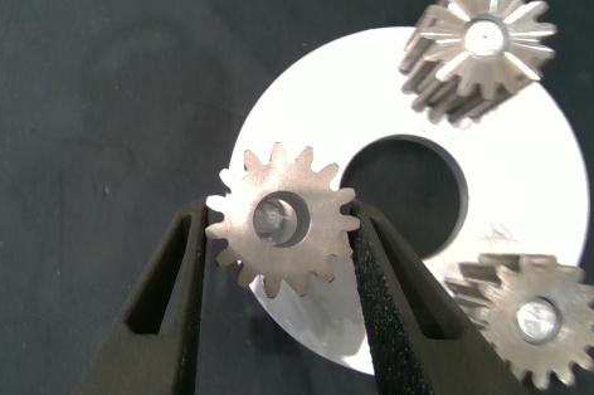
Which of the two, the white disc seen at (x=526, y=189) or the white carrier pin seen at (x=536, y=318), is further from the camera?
The white disc

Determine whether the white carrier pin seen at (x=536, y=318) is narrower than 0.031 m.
Yes

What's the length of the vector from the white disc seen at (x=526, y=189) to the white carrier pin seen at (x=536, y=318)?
2.2 in

